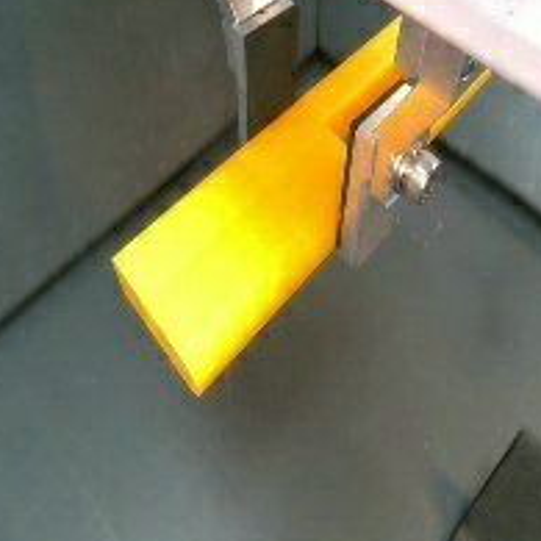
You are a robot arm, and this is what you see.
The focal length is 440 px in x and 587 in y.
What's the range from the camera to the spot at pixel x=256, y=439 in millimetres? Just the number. 202
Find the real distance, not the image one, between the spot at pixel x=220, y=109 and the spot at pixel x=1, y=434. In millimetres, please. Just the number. 180
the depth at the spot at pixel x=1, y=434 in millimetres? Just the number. 202
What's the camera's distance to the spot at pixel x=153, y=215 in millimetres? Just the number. 260
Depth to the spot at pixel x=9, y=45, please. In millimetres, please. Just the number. 216
